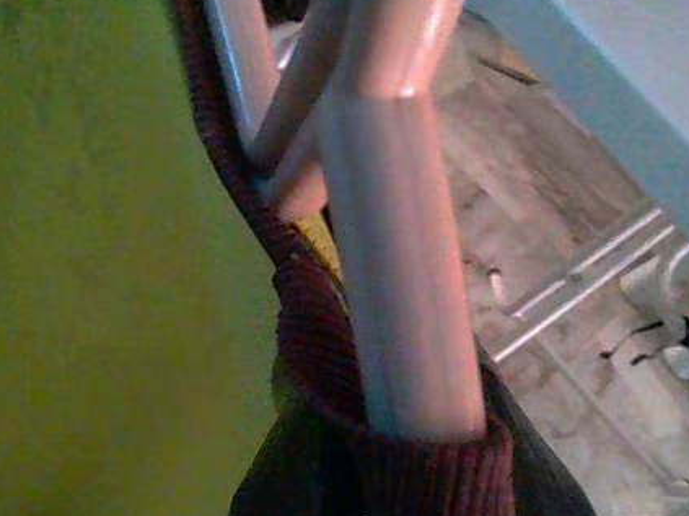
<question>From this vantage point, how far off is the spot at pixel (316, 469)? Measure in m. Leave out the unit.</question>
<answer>0.061</answer>
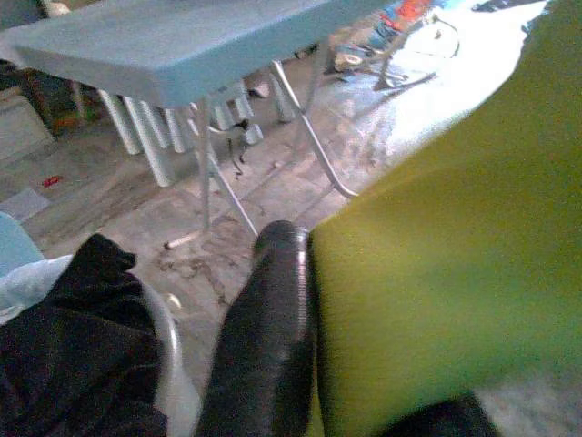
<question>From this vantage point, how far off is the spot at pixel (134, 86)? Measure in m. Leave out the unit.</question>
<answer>0.417</answer>
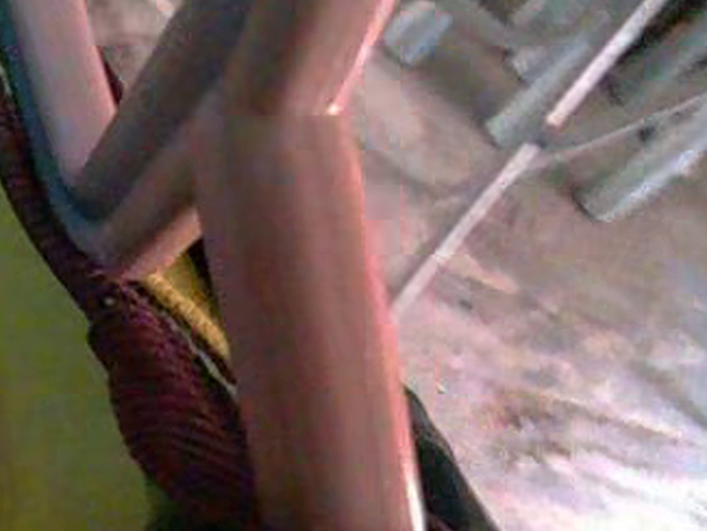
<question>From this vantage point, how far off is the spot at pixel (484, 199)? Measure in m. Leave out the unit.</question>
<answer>1.014</answer>
